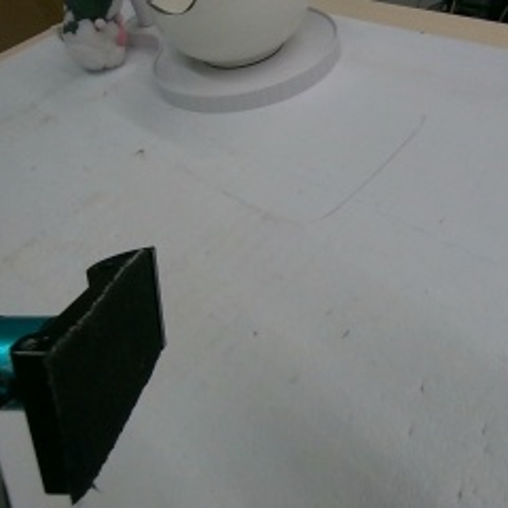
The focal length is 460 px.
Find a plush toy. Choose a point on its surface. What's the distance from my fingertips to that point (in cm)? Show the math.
Where the fingertips would meet: at (332, 280), depth ≈ 11.2 cm
Plush toy: at (92, 32), depth ≈ 42.3 cm
Forward = object depth − fingertip depth = 42.3 − 11.2 = 31.1 cm
Right of the fingertips ≈ -19.7 cm
Down from the fingertips ≈ -21.1 cm
Total distance = √(forward² + right² + down²) = √(31.1² + (-19.7)² + (-21.1)²) = 42.4 cm
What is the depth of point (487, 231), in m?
0.246
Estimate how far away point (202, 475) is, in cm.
18.8
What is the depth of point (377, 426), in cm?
19.0
